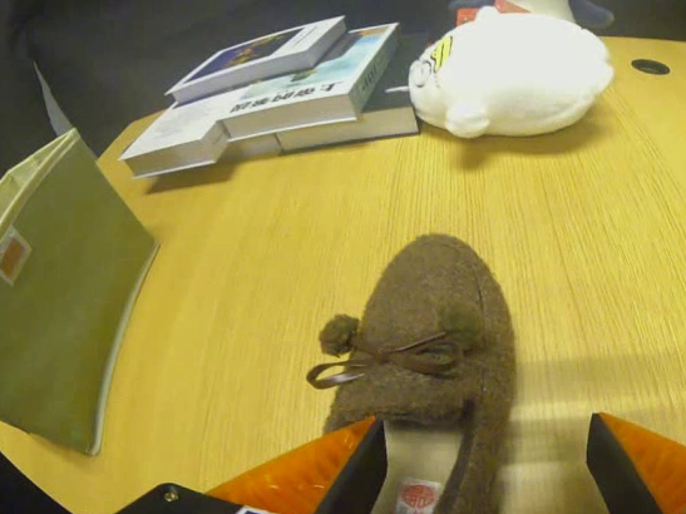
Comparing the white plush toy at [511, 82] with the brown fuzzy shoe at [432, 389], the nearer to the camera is the brown fuzzy shoe.
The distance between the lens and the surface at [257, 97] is 44.4 centimetres.
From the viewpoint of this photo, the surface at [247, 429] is 26.4 centimetres away.
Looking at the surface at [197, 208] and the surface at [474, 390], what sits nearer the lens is the surface at [474, 390].
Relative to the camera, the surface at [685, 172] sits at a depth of 25.4 centimetres.
